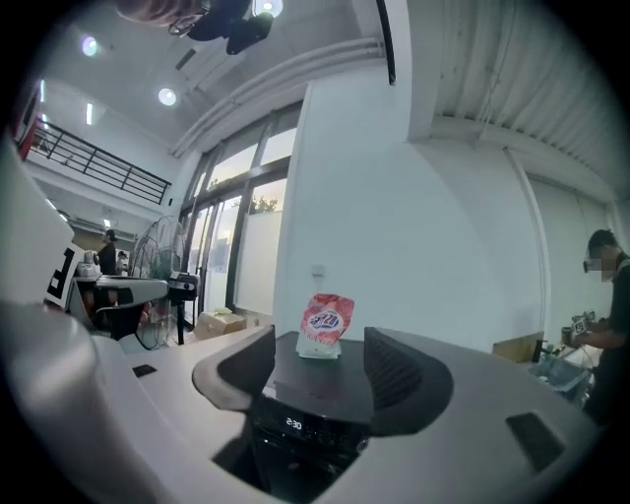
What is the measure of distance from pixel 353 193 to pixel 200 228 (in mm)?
3045

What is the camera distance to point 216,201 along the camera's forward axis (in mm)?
2485

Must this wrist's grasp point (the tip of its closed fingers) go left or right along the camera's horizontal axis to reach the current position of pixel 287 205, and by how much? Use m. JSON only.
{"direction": "left", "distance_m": 0.276}

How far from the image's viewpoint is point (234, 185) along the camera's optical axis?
2254mm

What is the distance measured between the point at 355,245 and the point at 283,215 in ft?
2.450

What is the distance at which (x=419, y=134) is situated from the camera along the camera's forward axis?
0.972 metres

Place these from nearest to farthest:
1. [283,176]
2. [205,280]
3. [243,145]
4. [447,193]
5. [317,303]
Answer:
[317,303]
[447,193]
[283,176]
[205,280]
[243,145]

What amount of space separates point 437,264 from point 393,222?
1.397 feet

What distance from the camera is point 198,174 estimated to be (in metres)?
3.331

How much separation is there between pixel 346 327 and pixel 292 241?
87.5cm

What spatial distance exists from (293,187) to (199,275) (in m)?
2.307

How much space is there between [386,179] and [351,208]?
0.381 metres

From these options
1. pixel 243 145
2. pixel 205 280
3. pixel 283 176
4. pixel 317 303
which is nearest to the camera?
pixel 317 303

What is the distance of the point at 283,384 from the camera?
0.342 meters

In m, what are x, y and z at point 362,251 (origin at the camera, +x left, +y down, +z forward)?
(-0.327, -0.016, 1.054)

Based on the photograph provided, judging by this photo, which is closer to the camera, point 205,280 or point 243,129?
point 205,280

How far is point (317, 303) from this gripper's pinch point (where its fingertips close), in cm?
54.5

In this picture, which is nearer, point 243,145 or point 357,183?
point 357,183

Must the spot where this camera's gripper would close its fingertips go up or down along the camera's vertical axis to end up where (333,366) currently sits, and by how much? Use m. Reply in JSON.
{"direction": "down", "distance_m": 0.350}

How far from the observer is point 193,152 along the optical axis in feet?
10.263

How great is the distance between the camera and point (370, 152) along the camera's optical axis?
1.173 m

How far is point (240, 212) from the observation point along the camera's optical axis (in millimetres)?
2093

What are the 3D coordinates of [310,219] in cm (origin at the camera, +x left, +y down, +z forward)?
(6.0, -29.9, 125.8)

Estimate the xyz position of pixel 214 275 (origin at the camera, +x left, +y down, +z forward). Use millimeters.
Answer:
(1680, 347, 2131)

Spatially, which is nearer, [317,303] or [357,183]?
[317,303]

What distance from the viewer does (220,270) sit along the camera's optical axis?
2.069 meters

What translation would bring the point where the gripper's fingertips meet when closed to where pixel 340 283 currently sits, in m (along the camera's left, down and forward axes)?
(-0.172, 0.161, 0.964)
